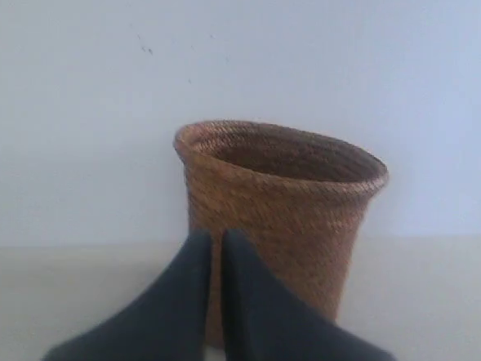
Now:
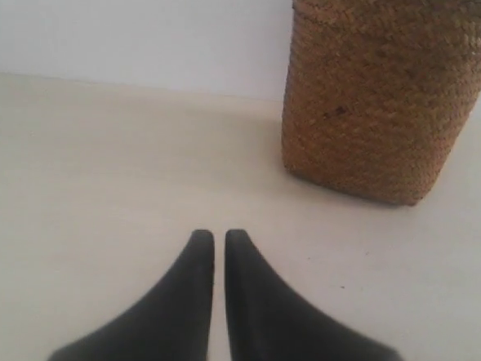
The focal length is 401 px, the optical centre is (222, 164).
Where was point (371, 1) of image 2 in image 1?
[247, 197]
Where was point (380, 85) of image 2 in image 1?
[267, 261]
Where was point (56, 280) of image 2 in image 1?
out of view
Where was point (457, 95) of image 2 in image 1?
[332, 264]
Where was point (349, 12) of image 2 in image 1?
[230, 204]
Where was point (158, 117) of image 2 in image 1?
[64, 283]
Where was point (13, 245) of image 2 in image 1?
out of view
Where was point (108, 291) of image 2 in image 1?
out of view
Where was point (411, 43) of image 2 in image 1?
[285, 230]
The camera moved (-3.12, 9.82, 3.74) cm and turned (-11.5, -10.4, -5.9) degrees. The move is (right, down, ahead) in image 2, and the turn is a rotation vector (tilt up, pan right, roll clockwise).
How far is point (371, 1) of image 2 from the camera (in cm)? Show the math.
Match in image 1: (247, 197)
Lens distortion: small
Corrected for the turn = (247, 197) rotated by (11.5, 10.4, 5.9) degrees = (323, 122)
Disparity in y = 122 - 1 = 121 px
Pixels from centre = 122 - 164 = -42 px
Depth = (focal length × move down - pixels from centre × move ahead) / disparity = (401 × 9.82 - (-42) × 3.74) / 121 = (3937.82 - (-157.08)) / 121 = 4094.9 / 121 = 33.8 cm
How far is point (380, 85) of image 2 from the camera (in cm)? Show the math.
Match in image 1: (267, 261)
Lens distortion: small
Corrected for the turn = (267, 261) rotated by (11.5, 10.4, 5.9) degrees = (334, 188)
Disparity in y = 188 - 85 = 103 px
Pixels from centre = 188 - 164 = 24 px
Depth = (focal length × move down - pixels from centre × move ahead) / disparity = (401 × 9.82 - 24 × 3.74) / 103 = (3937.82 - 89.76) / 103 = 3848.06 / 103 = 37.4 cm
